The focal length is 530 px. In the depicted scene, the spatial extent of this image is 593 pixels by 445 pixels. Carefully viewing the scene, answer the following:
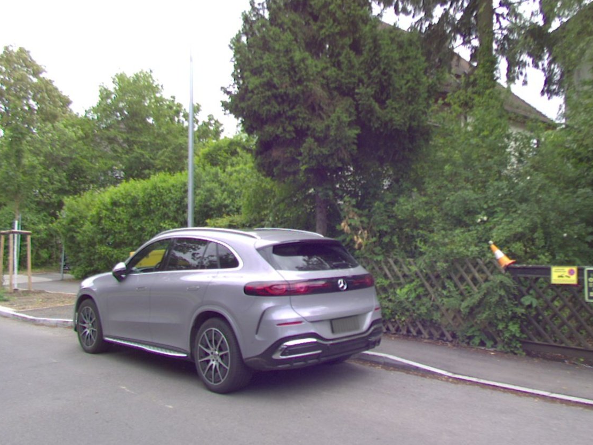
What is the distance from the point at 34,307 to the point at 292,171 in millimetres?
7951

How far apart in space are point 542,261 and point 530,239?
369 millimetres

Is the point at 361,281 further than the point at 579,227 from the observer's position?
No

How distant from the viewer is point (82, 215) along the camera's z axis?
22228 millimetres

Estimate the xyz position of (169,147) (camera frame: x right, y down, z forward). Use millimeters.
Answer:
(-7728, -4462, 33418)

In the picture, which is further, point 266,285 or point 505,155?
point 505,155

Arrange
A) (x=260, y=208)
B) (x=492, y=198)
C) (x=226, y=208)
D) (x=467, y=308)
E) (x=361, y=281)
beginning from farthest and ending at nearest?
(x=226, y=208)
(x=260, y=208)
(x=492, y=198)
(x=467, y=308)
(x=361, y=281)

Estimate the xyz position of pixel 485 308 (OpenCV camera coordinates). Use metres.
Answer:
(2.46, 1.08, 6.75)

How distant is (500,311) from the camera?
258 inches

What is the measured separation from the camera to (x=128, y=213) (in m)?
19.6

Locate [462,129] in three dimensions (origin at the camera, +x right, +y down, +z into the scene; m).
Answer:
(3.26, -1.75, 10.26)

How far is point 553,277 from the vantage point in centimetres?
631

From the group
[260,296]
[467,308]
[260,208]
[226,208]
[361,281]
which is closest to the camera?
[260,296]

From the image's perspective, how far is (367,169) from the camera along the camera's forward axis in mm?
9729

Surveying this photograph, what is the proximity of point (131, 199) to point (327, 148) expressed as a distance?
496 inches

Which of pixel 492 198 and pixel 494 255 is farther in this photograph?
pixel 492 198

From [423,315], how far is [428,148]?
296 cm

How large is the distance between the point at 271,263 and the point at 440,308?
3.19 meters

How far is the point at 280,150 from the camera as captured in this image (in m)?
8.70

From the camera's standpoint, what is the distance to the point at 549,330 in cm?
709

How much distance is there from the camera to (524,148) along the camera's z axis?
30.5ft

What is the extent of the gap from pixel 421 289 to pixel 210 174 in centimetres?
1117

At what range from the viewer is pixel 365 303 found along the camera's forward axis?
548 centimetres
